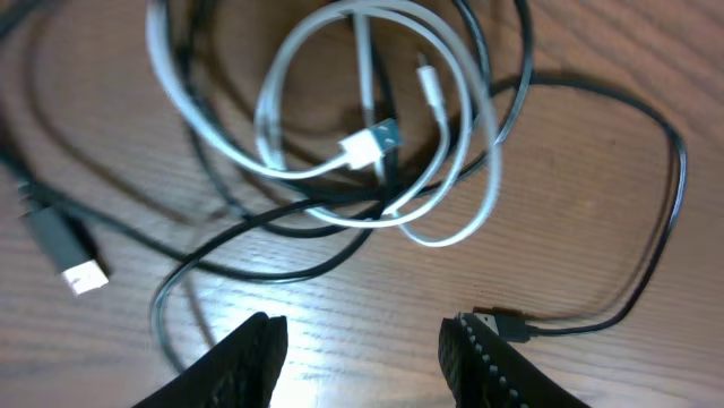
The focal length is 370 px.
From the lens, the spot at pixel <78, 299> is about 164 millimeters away.
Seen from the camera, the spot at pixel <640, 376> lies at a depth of 261 millimeters.
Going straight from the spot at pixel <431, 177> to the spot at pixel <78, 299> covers 170 millimeters.
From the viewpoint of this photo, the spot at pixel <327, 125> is 167 millimeters away.
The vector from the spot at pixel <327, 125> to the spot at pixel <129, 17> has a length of 86 millimeters.
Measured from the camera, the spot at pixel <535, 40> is 177 millimeters away.
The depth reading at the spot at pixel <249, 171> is 165 millimeters.
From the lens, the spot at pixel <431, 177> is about 173 millimeters away.
